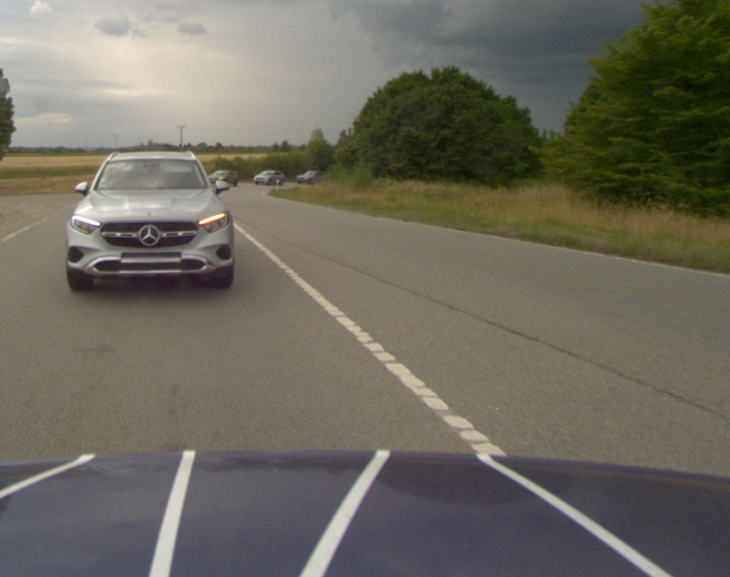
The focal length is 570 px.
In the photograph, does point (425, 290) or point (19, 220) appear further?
point (19, 220)

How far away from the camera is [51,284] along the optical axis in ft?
22.3

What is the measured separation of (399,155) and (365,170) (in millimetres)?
3045

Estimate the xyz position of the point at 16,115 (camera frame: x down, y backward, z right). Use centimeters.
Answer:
(-1026, -3046, -2155)

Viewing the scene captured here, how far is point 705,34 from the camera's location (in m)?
16.3

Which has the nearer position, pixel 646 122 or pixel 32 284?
pixel 32 284

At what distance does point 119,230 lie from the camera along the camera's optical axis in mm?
5421

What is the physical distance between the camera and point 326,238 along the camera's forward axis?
12.4 m

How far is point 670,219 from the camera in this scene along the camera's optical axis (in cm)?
1513

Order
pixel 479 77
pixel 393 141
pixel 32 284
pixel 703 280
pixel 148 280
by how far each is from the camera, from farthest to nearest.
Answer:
pixel 479 77 > pixel 393 141 > pixel 703 280 > pixel 32 284 > pixel 148 280

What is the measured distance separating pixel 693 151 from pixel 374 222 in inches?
387

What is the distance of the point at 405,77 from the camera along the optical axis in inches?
1743

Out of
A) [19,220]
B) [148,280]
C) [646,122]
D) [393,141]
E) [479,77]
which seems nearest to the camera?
[148,280]

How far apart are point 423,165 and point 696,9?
17.3 m

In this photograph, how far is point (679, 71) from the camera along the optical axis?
1725cm

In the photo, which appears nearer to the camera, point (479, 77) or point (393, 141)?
point (393, 141)

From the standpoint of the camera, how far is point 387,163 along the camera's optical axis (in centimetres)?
3432

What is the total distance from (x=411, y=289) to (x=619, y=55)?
1355cm

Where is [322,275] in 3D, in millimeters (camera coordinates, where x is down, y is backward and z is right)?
(-178, -8371, -657)

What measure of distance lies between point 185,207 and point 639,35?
14222 millimetres

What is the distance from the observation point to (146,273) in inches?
220

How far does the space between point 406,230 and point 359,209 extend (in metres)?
7.84

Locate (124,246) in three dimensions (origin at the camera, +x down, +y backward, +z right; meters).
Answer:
(-0.36, -5.53, -2.45)
